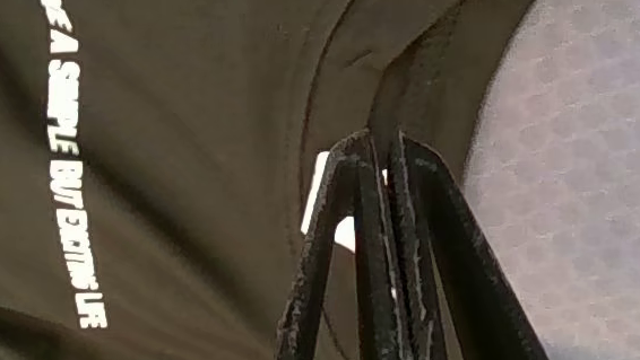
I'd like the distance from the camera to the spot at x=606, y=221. Approximately 0.188 meters.
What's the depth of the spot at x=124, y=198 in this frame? Approximately 0.205 meters.
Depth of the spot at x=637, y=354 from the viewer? Approximately 0.203 meters.
